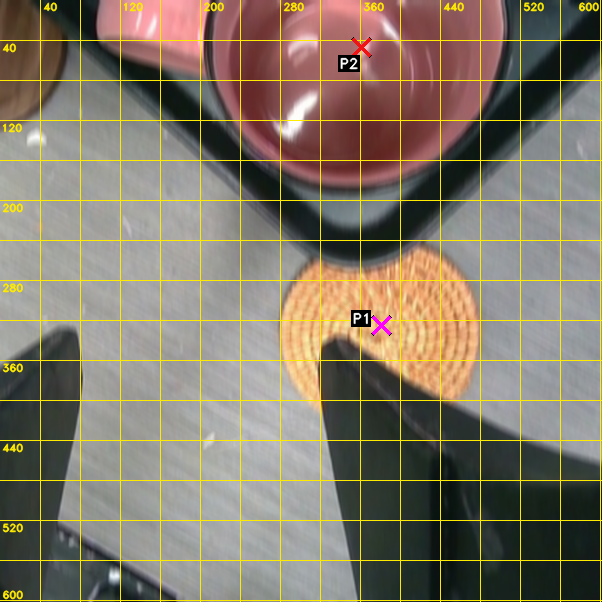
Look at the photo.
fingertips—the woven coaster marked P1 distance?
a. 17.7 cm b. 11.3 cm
a
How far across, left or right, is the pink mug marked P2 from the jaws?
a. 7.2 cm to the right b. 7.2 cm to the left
a
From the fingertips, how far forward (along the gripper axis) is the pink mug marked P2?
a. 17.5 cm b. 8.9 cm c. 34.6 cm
a
